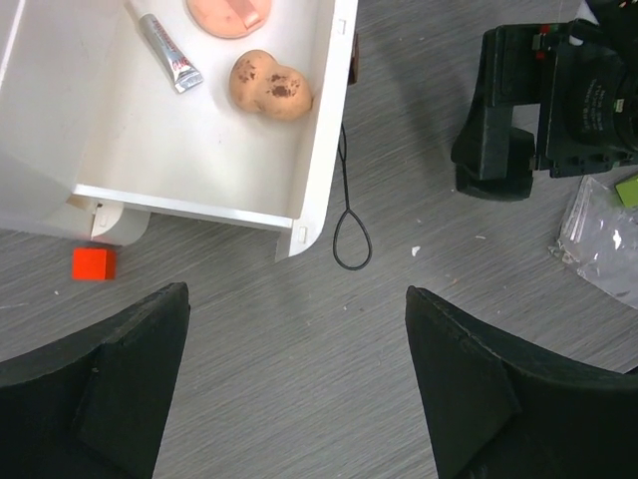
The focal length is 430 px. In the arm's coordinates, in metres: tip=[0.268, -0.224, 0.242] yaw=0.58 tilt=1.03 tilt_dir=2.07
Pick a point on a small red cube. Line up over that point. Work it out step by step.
Small red cube: pixel (93, 268)
Spot straight below the gripper: (264, 301)
Error right in the picture ≈ -0.134 m
Error up in the picture ≈ 0.025 m
Picture right, in the arm's axes = (cos(yaw), sin(yaw)) = (cos(0.58), sin(0.58)) = (0.836, 0.548)
Picture up, in the arm's axes = (-sin(yaw), cos(yaw)) = (-0.548, 0.836)
Move = error right * picture right + error up * picture up = -0.134 * (0.836, 0.548) + 0.025 * (-0.548, 0.836) = (-0.126, -0.053) m
New position = tip + move = (0.268, -0.224) + (-0.126, -0.053) = (0.142, -0.277) m
Distance to move = sqrt((-0.126)^2 + (-0.053)^2) = 0.137 m
Lined up before moving (within 0.02 m)? 0.137 >= 0.02, so no
